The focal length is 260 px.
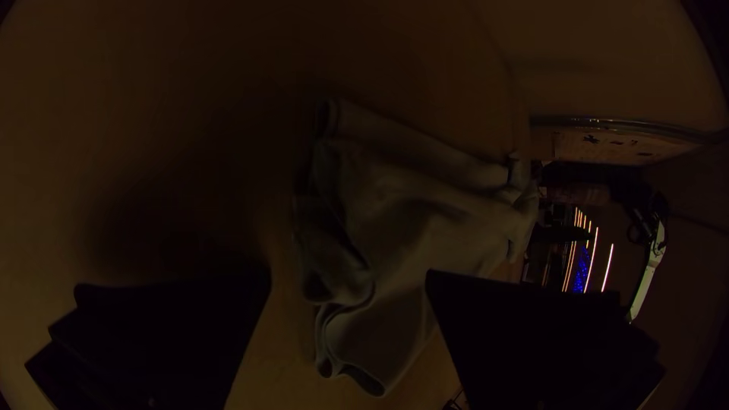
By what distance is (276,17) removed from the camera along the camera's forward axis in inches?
3.94

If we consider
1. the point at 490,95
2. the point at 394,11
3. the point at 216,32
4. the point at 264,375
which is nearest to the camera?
the point at 216,32

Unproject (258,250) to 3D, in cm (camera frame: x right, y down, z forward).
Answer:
(-4.0, 1.9, 11.1)

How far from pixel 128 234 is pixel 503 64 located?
0.65 meters

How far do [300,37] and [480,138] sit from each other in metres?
0.27

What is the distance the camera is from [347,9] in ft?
0.43

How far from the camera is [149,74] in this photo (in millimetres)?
67

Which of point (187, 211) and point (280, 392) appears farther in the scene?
point (280, 392)

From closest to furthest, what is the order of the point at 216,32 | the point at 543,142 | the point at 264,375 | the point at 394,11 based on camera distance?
1. the point at 216,32
2. the point at 264,375
3. the point at 394,11
4. the point at 543,142

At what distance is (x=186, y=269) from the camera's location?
88mm

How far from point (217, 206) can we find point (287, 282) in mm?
51

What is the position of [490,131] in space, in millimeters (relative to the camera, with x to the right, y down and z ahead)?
(211, -114, 337)

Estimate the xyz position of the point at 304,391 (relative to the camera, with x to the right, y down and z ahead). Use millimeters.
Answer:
(-28, 118, 137)

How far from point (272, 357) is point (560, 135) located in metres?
1.46

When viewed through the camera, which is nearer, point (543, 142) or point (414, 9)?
point (414, 9)

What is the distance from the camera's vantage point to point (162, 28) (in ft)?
0.21

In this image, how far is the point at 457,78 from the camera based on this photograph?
247 millimetres

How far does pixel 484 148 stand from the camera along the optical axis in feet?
1.04

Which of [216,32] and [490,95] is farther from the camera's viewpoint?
[490,95]

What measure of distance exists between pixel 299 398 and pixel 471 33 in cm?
46.0

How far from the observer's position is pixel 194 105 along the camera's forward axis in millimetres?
83

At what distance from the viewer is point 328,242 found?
0.11m

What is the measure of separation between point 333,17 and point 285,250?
133 millimetres
